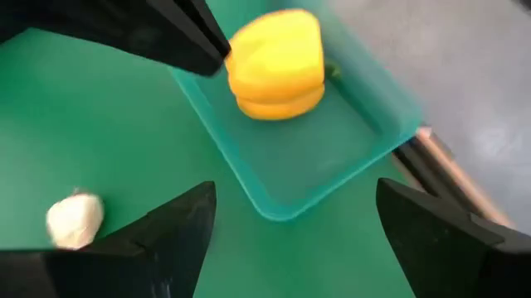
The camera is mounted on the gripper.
**Question:** Would the fingers be to the left of the translucent teal basket at pixel x=333, y=141 in this picture? Format: JSON
**Answer:** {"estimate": true}

**Question:** What 3D move in camera directions (left/right, up/down, forward/back) takes the translucent teal basket at pixel x=333, y=141 to the position of the yellow pepper at pixel x=278, y=67? Report lengths in cm. Use signs: + is right and up and forward. Format: JSON
**Answer:** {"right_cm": -5.4, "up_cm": 5.2, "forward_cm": -5.8}

